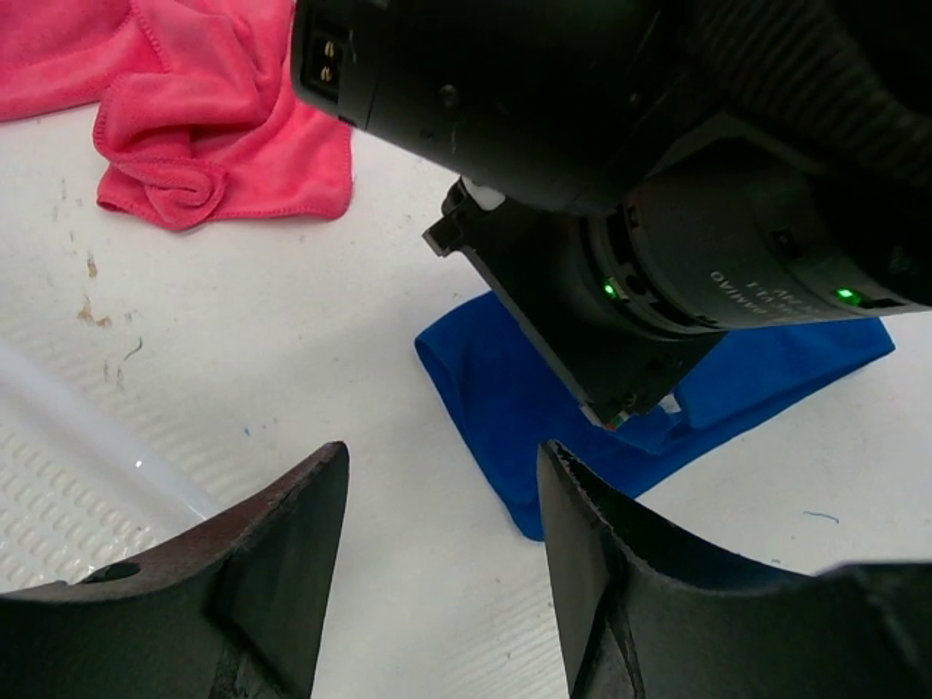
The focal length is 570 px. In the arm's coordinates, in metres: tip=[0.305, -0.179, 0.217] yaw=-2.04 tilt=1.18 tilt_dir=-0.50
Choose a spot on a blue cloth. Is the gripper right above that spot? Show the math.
Blue cloth: pixel (506, 401)
Going straight down, the gripper lands at: (436, 507)
Gap right in the image: about 0.043 m
Gap up in the image: about 0.065 m
Image right, in the arm's axes = (cos(yaw), sin(yaw)) = (cos(-2.04), sin(-2.04)) = (-0.452, -0.892)
Image up, in the arm's axes = (-sin(yaw), cos(yaw)) = (0.892, -0.452)
Move = gap right * image right + gap up * image up = 0.043 * (-0.452, -0.892) + 0.065 * (0.892, -0.452) = (0.039, -0.068) m
Goal = tip + move = (0.305, -0.179) + (0.039, -0.068) = (0.344, -0.247) m
Length of the move = sqrt(0.039^2 + (-0.068)^2) = 0.078 m
Lined up (within 0.02 m)? 0.078 >= 0.02, so no
